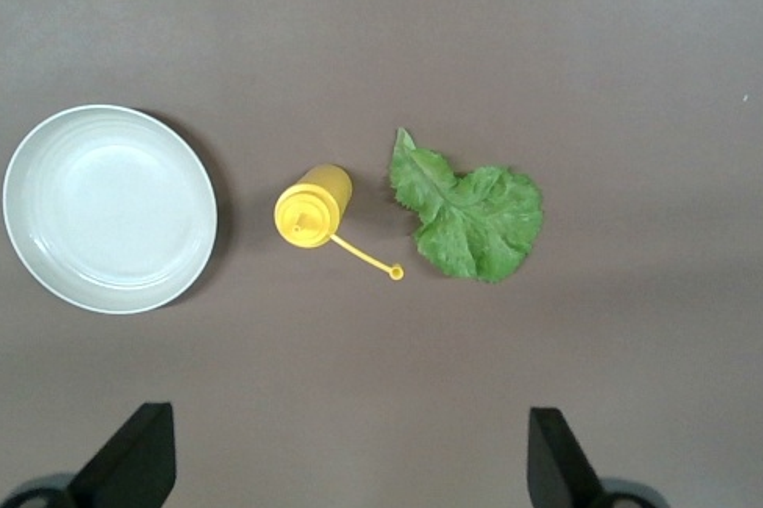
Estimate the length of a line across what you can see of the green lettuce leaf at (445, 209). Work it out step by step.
Physical size ≈ 14.0 cm
Endpoints: (394, 190), (532, 242)
Apparent size = √((532 - 394)² + (242 - 190)²) = 147 px
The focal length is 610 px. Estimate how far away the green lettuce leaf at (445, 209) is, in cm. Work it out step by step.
Distance from the camera = focal length · physical size / apparent size = 610 · 14.0 / 147 = 58.1 cm
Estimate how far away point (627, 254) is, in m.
0.588
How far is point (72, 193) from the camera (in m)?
0.571
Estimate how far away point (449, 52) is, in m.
0.551
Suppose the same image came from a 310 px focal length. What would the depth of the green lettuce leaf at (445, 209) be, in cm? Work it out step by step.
Distance from the camera = focal length · physical size / apparent size = 310 · 14.0 / 147 = 29.5 cm
